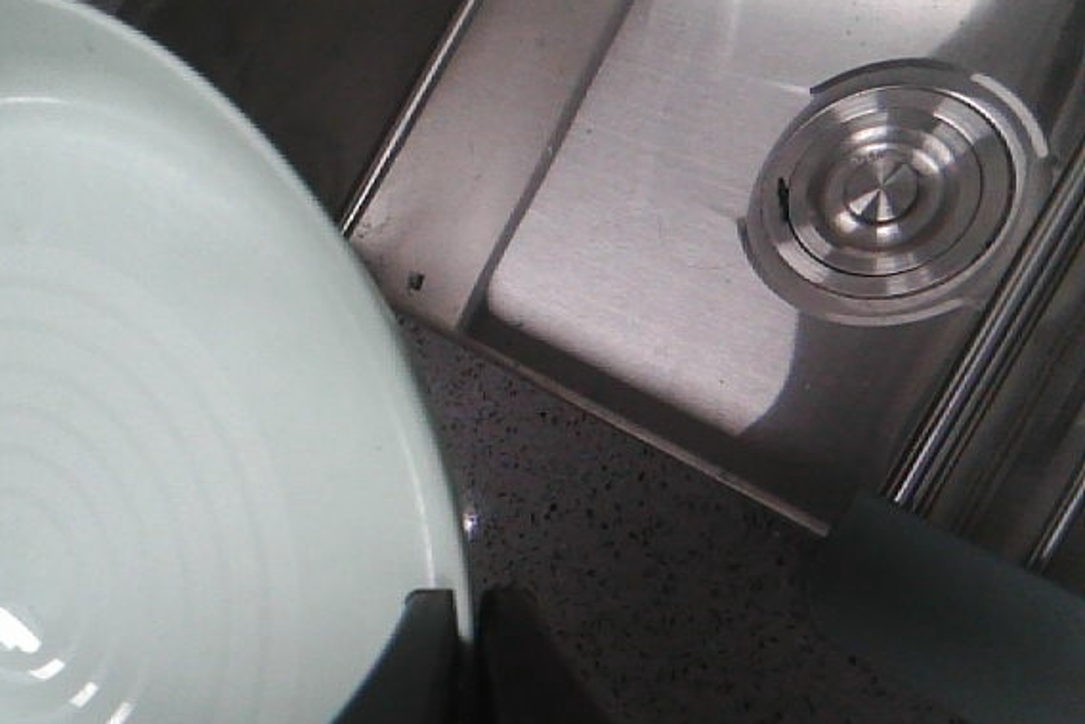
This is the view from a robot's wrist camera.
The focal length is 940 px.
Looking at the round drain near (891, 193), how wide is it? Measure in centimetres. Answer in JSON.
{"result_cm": 12.0}
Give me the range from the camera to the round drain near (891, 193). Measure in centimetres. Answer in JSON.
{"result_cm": 47.0}
